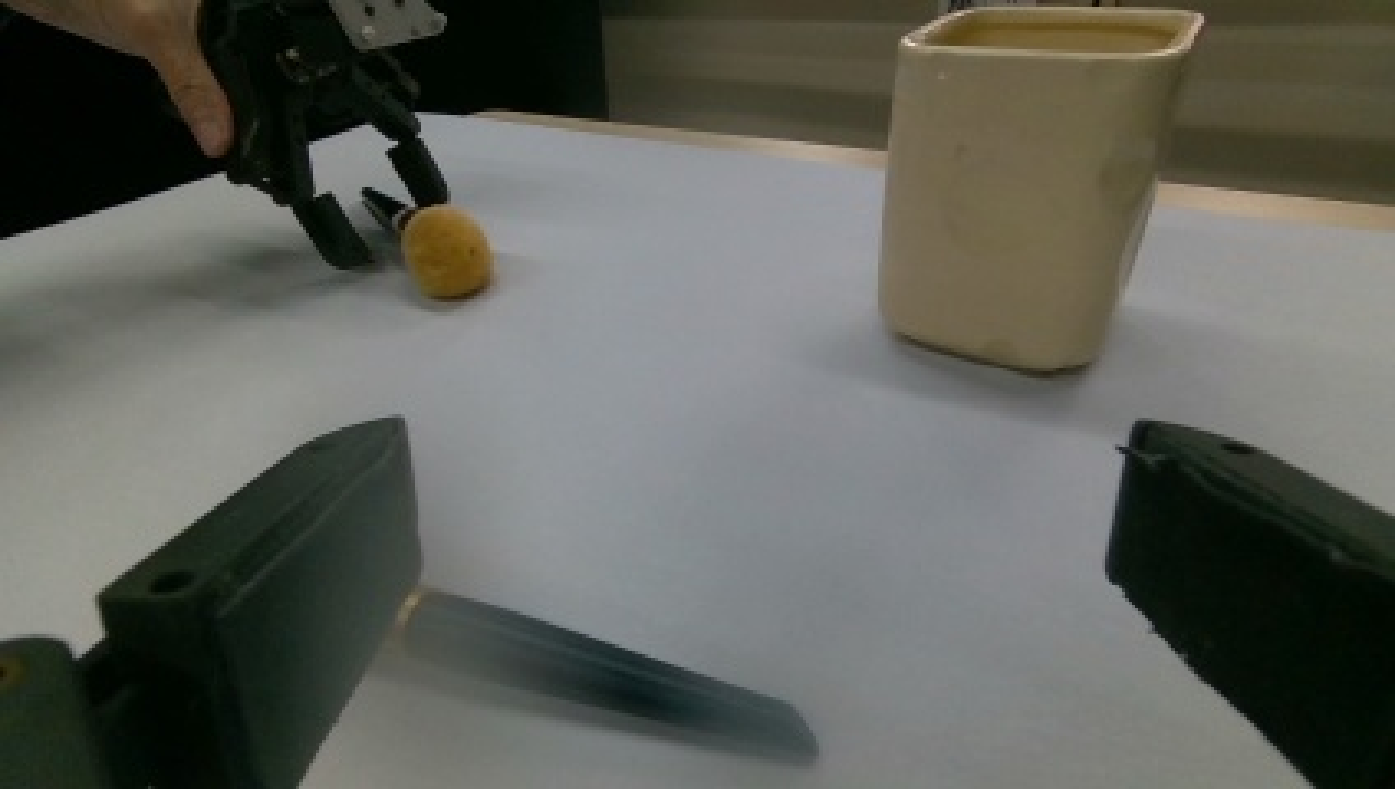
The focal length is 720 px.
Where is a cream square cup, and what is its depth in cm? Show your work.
Position in the image: (1028, 182)
Edges: (890, 137), (1148, 202)
Size in the image = √((1148 − 890)² + (202 − 137)²) = 266 px
Physical size ≈ 8.1 cm
Depth = focal length × physical size ÷ size in the image = 720 × 8.1 ÷ 266 = 21.9 cm
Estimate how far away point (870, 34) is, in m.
1.418
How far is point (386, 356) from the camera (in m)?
0.304
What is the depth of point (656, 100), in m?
1.729
